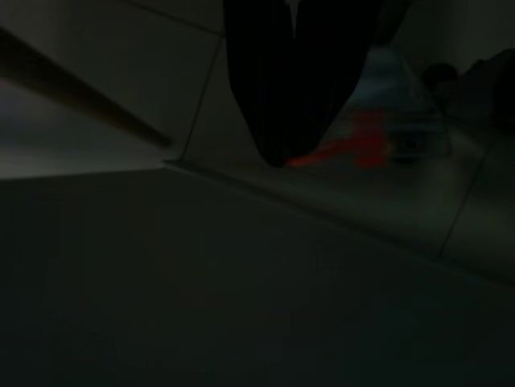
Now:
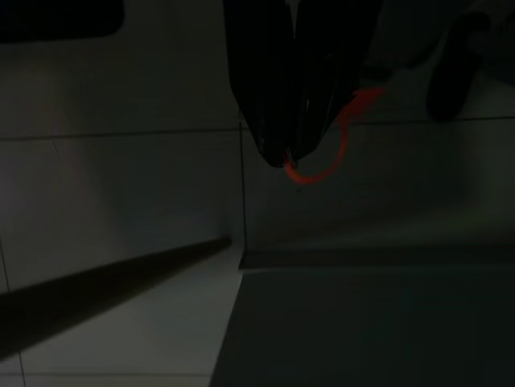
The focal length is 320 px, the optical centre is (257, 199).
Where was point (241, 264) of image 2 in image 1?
[171, 161]
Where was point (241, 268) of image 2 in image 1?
[167, 162]
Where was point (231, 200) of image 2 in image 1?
[187, 103]
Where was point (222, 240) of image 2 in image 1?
[163, 137]
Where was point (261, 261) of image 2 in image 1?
[191, 168]
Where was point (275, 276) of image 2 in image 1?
[196, 178]
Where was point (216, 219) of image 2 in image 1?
[166, 117]
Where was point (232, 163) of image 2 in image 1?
[201, 66]
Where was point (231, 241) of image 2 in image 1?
[172, 144]
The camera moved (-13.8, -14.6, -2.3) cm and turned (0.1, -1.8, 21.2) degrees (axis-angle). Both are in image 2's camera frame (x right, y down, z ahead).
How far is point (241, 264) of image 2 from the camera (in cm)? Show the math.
In image 1: (171, 161)
Lens distortion: small
With the camera's turn undone = (171, 161) rotated by (-0.1, 1.8, -21.2) degrees = (174, 193)
Parallax in y = 193 − 264 = -71 px
Pixels from centre = 193 − 199 = -6 px
Depth = (focal length × move down − pixels from centre × move ahead) ÷ parallax = (320 × (-14.6) − (-6) × (-2.3)) ÷ (-71) = (-4672 − 13.8) ÷ (-71) = -4685.8 ÷ (-71) = 66.0 cm
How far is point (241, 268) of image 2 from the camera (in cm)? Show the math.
In image 1: (167, 162)
Lens distortion: small
With the camera's turn undone = (167, 162) rotated by (-0.1, 1.8, -21.2) degrees = (170, 196)
Parallax in y = 196 − 268 = -72 px
Pixels from centre = 196 − 199 = -3 px
Depth = (focal length × move down − pixels from centre × move ahead) ÷ parallax = (320 × (-14.6) − (-3) × (-2.3)) ÷ (-72) = (-4672 − 6.9) ÷ (-72) = -4678.9 ÷ (-72) = 65.0 cm
